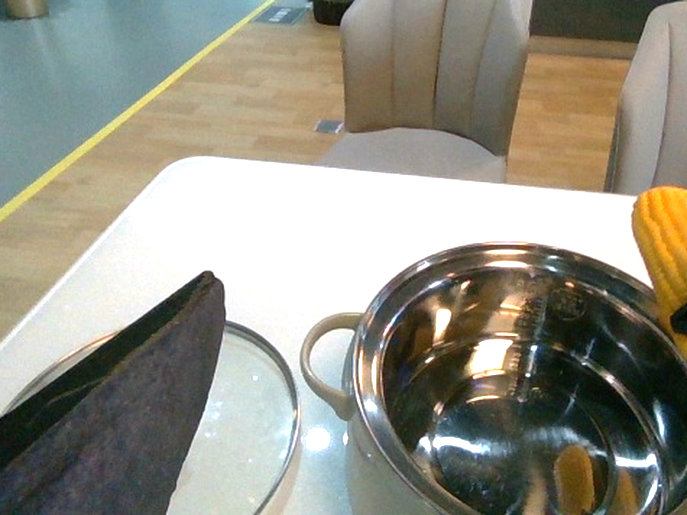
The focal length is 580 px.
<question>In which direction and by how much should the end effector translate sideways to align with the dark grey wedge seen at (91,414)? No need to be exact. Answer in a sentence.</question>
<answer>It comes to 5cm to the left.</answer>
